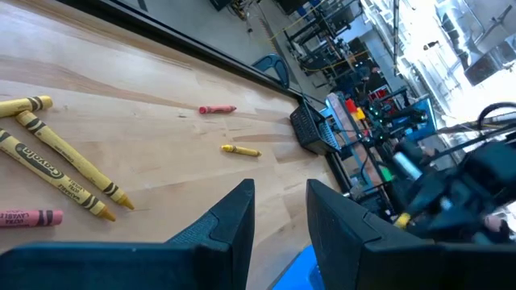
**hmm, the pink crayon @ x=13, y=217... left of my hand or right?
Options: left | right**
left

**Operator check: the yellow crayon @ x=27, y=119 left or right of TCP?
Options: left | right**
left

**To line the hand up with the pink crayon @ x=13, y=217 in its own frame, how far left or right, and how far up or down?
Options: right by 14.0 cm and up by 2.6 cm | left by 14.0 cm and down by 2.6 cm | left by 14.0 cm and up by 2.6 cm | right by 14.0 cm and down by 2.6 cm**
left by 14.0 cm and down by 2.6 cm

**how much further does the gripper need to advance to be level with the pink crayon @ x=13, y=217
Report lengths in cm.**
1.8 cm

